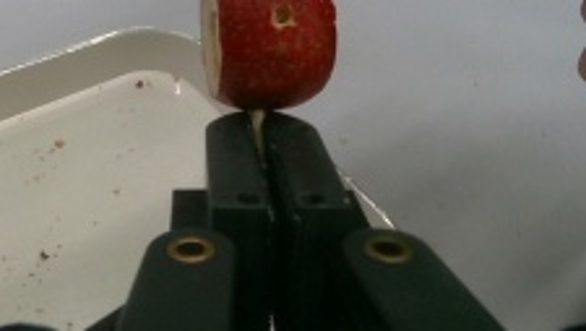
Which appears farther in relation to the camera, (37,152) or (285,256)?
(37,152)

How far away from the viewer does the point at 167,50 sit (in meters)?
0.23

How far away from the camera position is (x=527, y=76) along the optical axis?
313mm

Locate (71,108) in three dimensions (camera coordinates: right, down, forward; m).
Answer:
(-0.086, -0.022, 0.208)

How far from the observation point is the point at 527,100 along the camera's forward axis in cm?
30.0

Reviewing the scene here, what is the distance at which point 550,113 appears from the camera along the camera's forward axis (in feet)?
0.98

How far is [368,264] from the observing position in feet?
0.21

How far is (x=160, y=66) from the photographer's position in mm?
233

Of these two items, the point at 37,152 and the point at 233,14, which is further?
the point at 37,152

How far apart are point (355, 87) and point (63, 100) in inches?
5.21

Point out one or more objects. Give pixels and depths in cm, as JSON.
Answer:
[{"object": "skewer stick", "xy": [253, 121], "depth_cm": 9.1}]

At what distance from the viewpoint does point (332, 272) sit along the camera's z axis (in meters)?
0.07

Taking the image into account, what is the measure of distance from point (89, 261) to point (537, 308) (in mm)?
156

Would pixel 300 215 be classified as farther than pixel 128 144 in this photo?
No

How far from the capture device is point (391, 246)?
70 millimetres

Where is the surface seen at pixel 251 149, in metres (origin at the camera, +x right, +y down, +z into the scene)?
(-0.006, -0.002, 0.084)

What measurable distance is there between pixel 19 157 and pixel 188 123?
6.6 cm

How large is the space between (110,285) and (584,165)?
0.712ft
